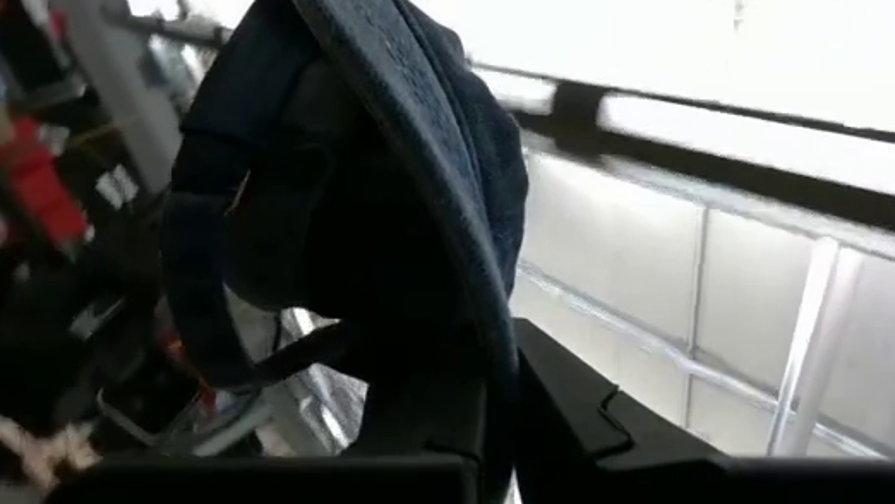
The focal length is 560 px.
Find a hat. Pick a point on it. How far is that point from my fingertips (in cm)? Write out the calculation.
Where the fingertips would meet: pixel (488, 341), depth ≈ 10.9 cm
Hat: pixel (350, 184), depth ≈ 10.4 cm
Ahead = object depth - fingertip depth = 10.4 - 10.9 = -0.5 cm
Right of the fingertips ≈ -2.6 cm
Down from the fingertips ≈ -3.0 cm
Total distance = sqrt(ahead^2 + right^2 + down^2) = sqrt((-0.5)^2 + (-2.6)^2 + (-3.0)^2) = 4.0 cm
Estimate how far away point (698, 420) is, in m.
2.751
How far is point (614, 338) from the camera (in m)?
2.953
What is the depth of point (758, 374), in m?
2.331
